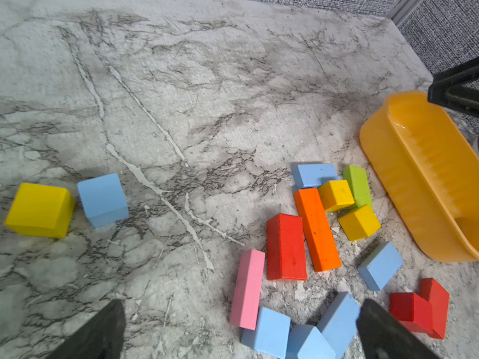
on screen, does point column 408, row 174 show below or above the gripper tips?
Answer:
above
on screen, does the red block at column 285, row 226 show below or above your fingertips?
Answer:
above
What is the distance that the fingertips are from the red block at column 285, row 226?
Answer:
14.7 cm
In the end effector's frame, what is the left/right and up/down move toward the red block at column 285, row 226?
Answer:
right by 4.7 cm, down by 6.0 cm
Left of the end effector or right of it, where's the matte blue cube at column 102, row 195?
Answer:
left
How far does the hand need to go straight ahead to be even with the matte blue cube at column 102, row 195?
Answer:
9.6 cm
